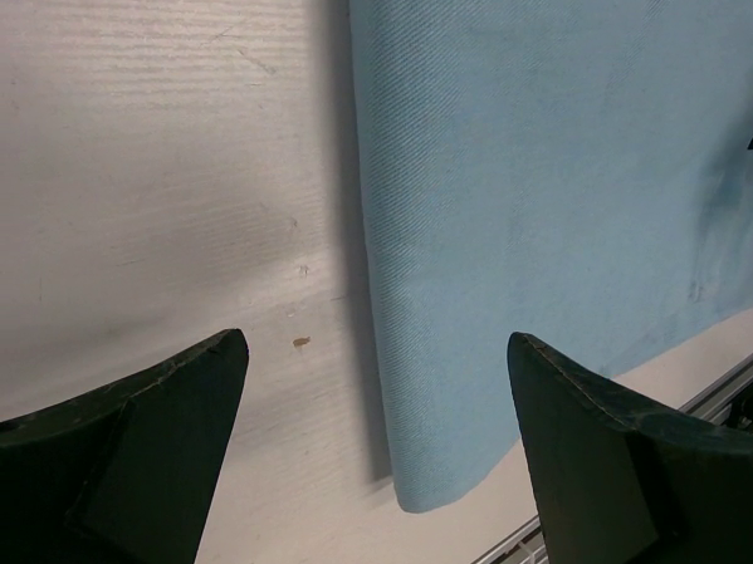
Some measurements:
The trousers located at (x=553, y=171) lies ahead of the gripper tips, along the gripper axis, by 109 mm.
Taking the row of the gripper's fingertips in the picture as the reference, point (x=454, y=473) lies below it.
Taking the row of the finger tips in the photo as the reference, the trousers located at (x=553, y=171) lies above it.
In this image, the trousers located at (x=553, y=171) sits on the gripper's right.
